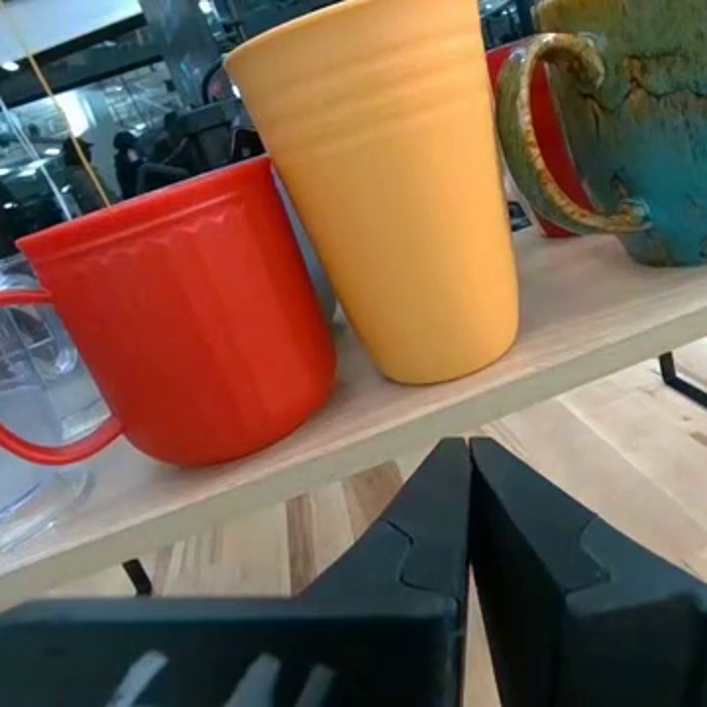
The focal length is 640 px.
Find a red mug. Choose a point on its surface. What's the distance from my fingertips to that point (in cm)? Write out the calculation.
Where the fingertips would meet: at (474, 462), depth ≈ 10.9 cm
Red mug: at (171, 273), depth ≈ 18.6 cm
Forward = object depth - fingertip depth = 18.6 - 10.9 = 7.7 cm
Right of the fingertips ≈ -8.1 cm
Down from the fingertips ≈ -4.2 cm
Straight-line distance = √(forward² + right² + down²) = √(7.7² + (-8.1)² + (-4.2)²) = 11.9 cm
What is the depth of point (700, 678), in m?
0.04
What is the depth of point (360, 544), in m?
0.07
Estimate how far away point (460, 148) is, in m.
0.18
